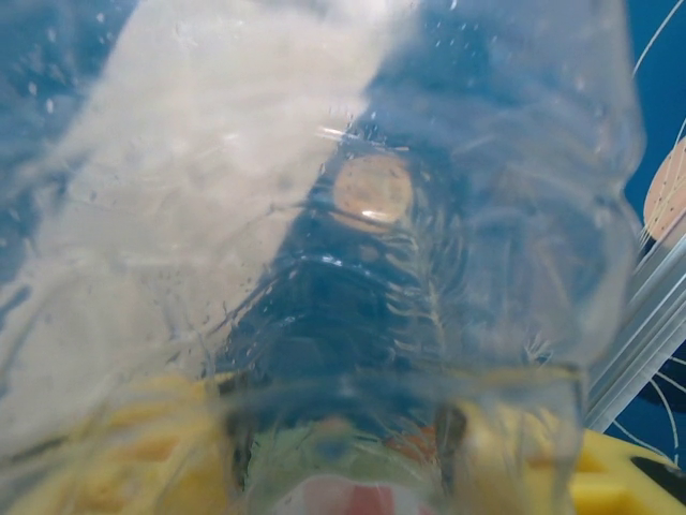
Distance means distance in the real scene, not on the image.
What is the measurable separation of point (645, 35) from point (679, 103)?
0.184ft

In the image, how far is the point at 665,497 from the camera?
0.054 m

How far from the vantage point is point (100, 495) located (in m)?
0.060

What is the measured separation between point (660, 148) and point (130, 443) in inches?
14.03

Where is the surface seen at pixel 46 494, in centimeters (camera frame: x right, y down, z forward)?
(-3.9, 3.1, 5.5)

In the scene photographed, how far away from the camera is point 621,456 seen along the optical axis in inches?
2.47

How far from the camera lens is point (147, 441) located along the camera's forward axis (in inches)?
2.87

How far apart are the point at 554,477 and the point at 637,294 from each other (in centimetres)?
33.3

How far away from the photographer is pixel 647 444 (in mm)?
296

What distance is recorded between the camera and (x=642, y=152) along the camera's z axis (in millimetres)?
289

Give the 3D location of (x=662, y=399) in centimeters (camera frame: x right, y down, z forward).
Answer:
(23.1, 10.2, 29.9)

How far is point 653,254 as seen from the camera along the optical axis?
322 mm

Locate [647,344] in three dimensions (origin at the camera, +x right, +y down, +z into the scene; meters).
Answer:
(0.231, 0.066, 0.314)

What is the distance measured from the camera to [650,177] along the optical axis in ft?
0.978

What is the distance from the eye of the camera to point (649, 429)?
0.978 feet
